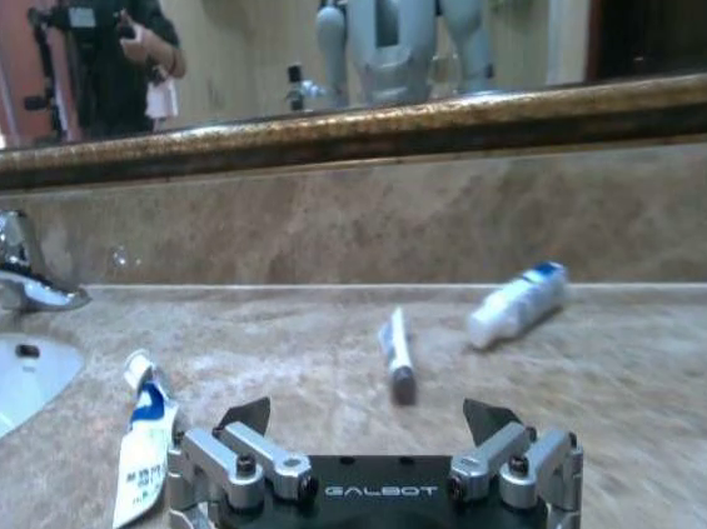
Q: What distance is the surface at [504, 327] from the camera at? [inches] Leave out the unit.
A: 15.6
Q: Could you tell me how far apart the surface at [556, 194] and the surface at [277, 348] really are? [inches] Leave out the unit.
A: 13.9
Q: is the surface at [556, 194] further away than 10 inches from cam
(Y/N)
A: Y
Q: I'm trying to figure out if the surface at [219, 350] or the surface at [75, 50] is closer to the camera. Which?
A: surface at [219, 350]
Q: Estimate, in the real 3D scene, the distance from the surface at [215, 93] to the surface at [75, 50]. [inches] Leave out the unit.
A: 42.0
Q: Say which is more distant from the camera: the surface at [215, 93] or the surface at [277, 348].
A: surface at [215, 93]
